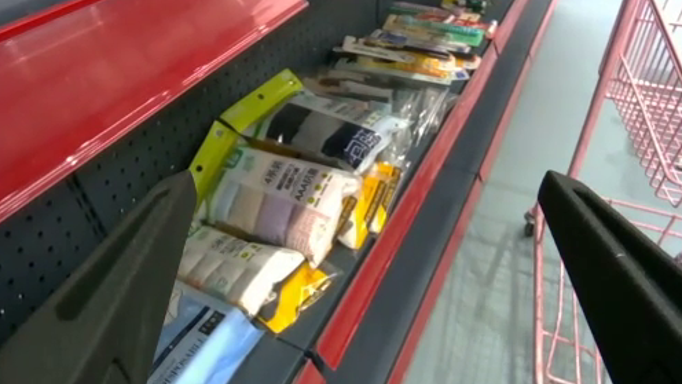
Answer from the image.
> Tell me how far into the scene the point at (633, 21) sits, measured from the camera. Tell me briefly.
Estimated at 0.719 m.
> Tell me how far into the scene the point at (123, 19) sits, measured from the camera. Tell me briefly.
Estimated at 0.149 m.
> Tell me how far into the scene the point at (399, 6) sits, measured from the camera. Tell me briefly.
Estimated at 1.200 m.
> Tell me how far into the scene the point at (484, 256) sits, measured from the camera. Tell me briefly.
Estimated at 1.233 m.
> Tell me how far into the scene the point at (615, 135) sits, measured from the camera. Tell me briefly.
Estimated at 1.646 m.
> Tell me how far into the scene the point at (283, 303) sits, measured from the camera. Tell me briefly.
Estimated at 0.536 m.
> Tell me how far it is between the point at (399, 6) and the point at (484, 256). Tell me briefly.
Roughly 0.700 m in a straight line.
